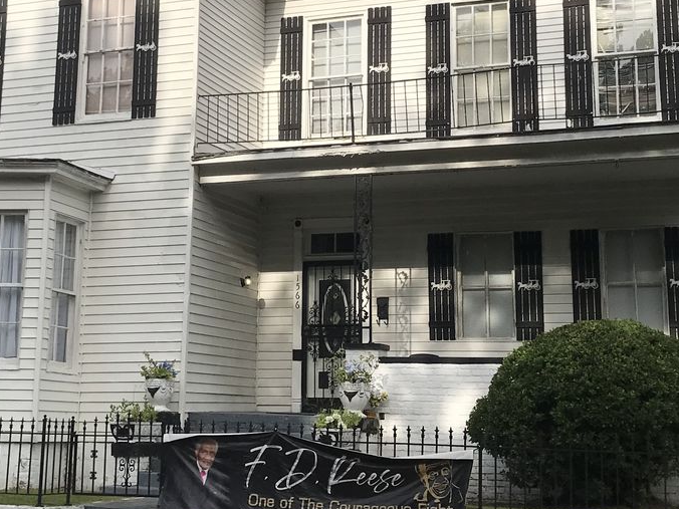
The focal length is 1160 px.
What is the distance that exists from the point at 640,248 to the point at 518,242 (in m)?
1.58

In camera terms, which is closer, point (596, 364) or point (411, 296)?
point (596, 364)

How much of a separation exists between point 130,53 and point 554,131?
19.9ft

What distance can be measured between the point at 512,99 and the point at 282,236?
3.91 metres

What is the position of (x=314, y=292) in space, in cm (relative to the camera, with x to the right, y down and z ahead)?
(-36, 55, 1703)

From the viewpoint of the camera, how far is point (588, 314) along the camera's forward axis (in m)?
15.5

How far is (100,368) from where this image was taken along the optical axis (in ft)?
50.8

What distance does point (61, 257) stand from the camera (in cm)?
1528

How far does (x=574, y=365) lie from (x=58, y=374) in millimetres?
6730

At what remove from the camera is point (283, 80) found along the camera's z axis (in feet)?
56.8

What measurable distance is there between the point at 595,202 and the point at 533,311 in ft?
5.51

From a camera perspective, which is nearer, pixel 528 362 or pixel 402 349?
pixel 528 362

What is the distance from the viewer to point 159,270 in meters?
15.4

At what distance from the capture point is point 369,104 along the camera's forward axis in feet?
55.2

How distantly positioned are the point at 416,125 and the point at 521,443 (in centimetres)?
588

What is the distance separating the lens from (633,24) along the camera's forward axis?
15.9 m

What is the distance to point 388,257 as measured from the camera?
16640 mm

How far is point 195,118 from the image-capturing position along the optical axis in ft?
51.5

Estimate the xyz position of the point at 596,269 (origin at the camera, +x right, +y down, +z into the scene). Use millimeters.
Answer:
(3375, 187, 15575)

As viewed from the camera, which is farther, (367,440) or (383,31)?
(383,31)

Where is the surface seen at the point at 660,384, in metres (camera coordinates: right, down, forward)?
(3.21, 1.29, 11.98)
